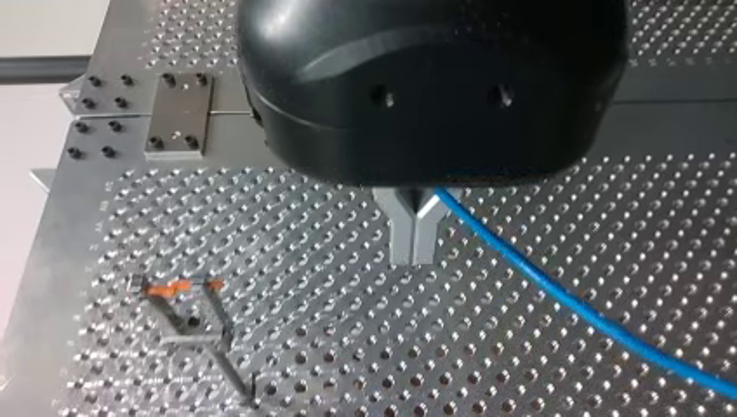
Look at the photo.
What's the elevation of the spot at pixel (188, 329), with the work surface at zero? 4.9in
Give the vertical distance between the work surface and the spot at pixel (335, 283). 0.0in
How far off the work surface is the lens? 14.5in
